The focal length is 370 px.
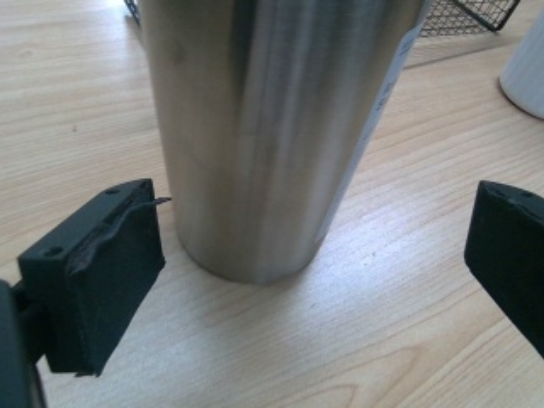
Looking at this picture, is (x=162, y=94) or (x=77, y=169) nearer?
(x=162, y=94)

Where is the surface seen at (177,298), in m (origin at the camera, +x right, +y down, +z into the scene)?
(-0.047, 0.047, 0.186)

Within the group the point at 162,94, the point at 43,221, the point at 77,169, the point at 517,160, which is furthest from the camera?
the point at 517,160

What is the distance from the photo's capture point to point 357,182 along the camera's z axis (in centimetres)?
24.3

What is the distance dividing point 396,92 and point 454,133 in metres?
0.059

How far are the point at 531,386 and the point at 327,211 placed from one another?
138mm

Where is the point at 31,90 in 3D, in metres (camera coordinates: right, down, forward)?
(-0.164, -0.077, 0.259)

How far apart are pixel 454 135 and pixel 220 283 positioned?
0.708ft

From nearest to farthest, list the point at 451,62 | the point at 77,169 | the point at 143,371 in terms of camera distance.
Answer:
the point at 143,371 < the point at 77,169 < the point at 451,62

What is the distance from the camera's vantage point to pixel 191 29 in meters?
0.092

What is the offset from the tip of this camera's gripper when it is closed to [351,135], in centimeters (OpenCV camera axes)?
(1.1, -2.5, 1.1)

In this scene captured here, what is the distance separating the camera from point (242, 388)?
0.542 feet

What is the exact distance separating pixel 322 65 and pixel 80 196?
17.4cm

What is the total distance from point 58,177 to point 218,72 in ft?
0.542

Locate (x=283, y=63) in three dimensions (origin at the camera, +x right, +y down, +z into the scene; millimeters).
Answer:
(3, -36, 94)

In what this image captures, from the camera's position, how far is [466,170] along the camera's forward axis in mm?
262

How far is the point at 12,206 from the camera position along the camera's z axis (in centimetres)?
20.7

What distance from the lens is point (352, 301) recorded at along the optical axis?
0.194 m

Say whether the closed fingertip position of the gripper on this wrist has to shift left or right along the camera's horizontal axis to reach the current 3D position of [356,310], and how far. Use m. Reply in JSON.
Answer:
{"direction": "right", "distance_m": 0.029}

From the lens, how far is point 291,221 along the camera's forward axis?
153 millimetres

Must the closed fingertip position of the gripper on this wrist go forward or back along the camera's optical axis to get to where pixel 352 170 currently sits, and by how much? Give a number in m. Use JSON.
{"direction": "forward", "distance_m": 0.039}

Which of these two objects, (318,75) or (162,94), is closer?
(318,75)

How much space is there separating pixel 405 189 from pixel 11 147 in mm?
249

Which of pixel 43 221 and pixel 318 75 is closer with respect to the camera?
pixel 318 75

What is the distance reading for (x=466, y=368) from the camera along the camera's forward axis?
179 millimetres

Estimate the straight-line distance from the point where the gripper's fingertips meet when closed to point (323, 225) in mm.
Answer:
64

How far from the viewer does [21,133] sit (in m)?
0.237
